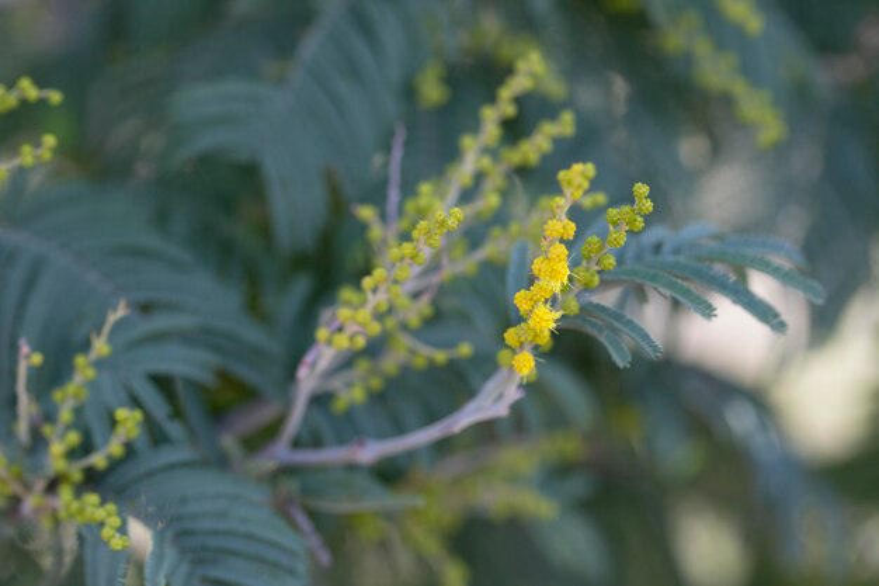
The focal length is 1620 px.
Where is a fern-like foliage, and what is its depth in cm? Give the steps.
Position in the image: (691, 281)
Edges: (562, 323), (801, 256)
Size in pixels = √((801 - 562)² + (323 - 256)²) = 248 px
Real size ≈ 4.8 cm
Distance from the camera = focal length · real size / size in pixels = 1620 · 4.8 / 248 = 31.4 cm
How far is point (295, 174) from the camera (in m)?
0.403
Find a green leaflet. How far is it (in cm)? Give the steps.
Position in the image: (625, 328)
Edges: (587, 301), (662, 353)
Size in pixels = √((662 - 587)² + (353 - 301)²) = 91 px
Real size ≈ 1.6 cm
Distance from the camera = focal length · real size / size in pixels = 1620 · 1.6 / 91 = 28.5 cm
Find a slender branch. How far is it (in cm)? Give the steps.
Position in the image: (412, 440)
Edges: (263, 457), (521, 395)
Size in pixels = √((521 - 263)² + (457 - 395)²) = 265 px
Real size ≈ 5.3 cm
Distance from the camera = focal length · real size / size in pixels = 1620 · 5.3 / 265 = 32.4 cm
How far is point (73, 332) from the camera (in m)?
0.361
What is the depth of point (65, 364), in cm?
35.5
